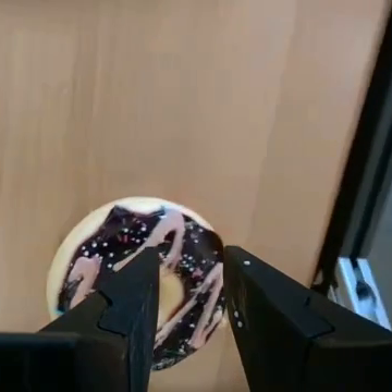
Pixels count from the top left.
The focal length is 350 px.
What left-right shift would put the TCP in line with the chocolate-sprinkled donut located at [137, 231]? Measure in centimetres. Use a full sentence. The side offset from the fingertips to the chocolate-sprinkled donut located at [137, 231] works out to 1.5 centimetres to the left.
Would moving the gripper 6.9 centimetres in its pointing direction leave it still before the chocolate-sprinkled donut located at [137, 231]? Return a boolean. False
